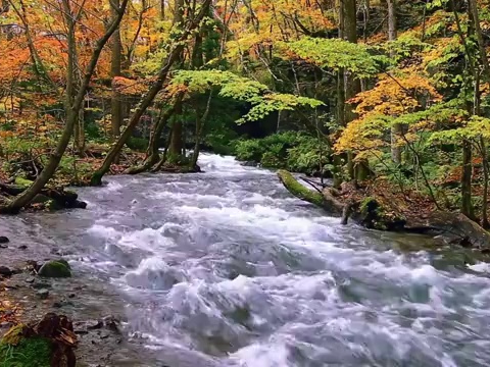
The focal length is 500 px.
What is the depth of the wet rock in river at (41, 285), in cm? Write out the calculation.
Edge pixels: (30, 285), (51, 284)
Real size ≈ 23.0 cm
Size in the image = √((51 - 30)² + (285 - 284)²) = 21 px
Depth = focal length · real size / size in the image = 500 · 23.0 / 21 = 547.6 cm
